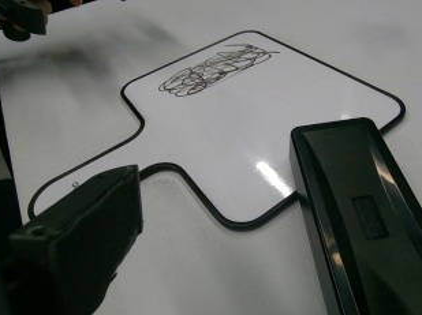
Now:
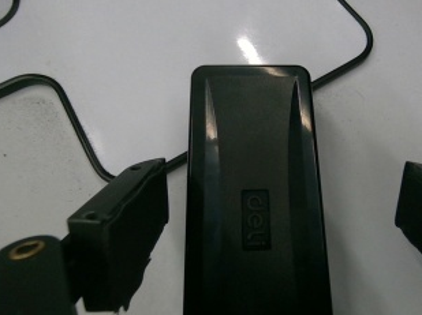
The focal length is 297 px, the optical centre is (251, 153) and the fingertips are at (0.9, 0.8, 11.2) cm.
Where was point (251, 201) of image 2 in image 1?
[361, 205]
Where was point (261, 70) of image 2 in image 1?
[339, 123]
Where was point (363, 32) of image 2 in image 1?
[395, 101]
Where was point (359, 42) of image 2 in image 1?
[395, 108]
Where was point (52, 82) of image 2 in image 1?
[173, 166]
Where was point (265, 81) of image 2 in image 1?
[344, 129]
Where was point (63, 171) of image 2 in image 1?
[190, 226]
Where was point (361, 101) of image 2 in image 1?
[411, 145]
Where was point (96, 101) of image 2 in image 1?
[209, 173]
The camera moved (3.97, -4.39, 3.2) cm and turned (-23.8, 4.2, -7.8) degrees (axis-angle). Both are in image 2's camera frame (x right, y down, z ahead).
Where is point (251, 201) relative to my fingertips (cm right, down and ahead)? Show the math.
In image 1: (361, 205)
Lens distortion: small
Without the rotation = (361, 205) rotated by (23.8, -4.2, 7.8) degrees = (338, 93)
Parallax in y = 93 - 201 = -108 px
Pixels from centre = 93 - 153 = -60 px
Depth = (focal length · move down - pixels from centre · move ahead) / parallax = (297 · (-4.39) - (-60) · 3.2) / (-108) = (-1303.83 - (-192)) / (-108) = -1111.83 / (-108) = 10.3 cm
Right of the camera = (x - centre x) · depth / focal length = (251 - 251) · 10.3 / 297 = 0.0 cm
Down from the camera = (y - centre y) · depth / focal length = (201 - 153) · 10.3 / 297 = 1.7 cm
Offset = (right, down, depth) - fingertips = (0.0, 1.7, 10.3) - (0.9, 0.8, 11.2) = (-0.9, 0.9, -0.9) cm
Between the fingers? yes
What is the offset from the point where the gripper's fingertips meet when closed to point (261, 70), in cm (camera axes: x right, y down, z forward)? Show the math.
In image 1: (339, 123)
Lens distortion: small
Without the rotation = (339, 123) rotated by (23.8, -4.2, 7.8) degrees = (338, 0)
Parallax in x = 338 - 261 = 77 px
Pixels from centre = 338 - 251 = 87 px
Depth = (focal length · move right - pixels from centre · move ahead) / parallax = (297 · 3.97 - 87 · 3.2) / 77 = (1179.09 - 278.4) / 77 = 900.69 / 77 = 11.7 cm
Right of the camera = (x - centre x) · depth / focal length = (261 - 251) · 11.7 / 297 = 0.4 cm
Down from the camera = (y - centre y) · depth / focal length = (70 - 153) · 11.7 / 297 = -3.3 cm
Offset = (right, down, depth) - fingertips = (0.4, -3.3, 11.7) - (0.9, 0.8, 11.2) = (-0.5, -4.1, 0.5) cm
Between the fingers? no
